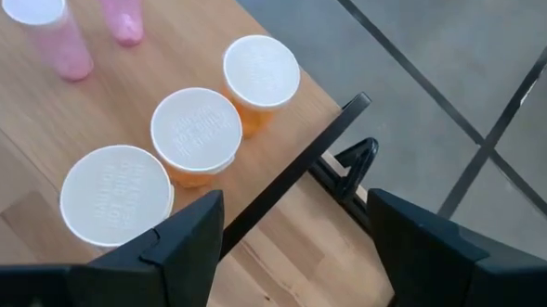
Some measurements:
Need the camera-distance difference: point (483, 55) minus point (409, 161). In meters, please.
Answer: 0.44
Give me the range from the camera to point (409, 61). In meters, please.
Answer: 1.73
For this image, determine the depth of point (486, 228). In meters, please.
Answer: 1.54
Would you say point (223, 35) or point (115, 108) is farther from the camera?
Answer: point (223, 35)
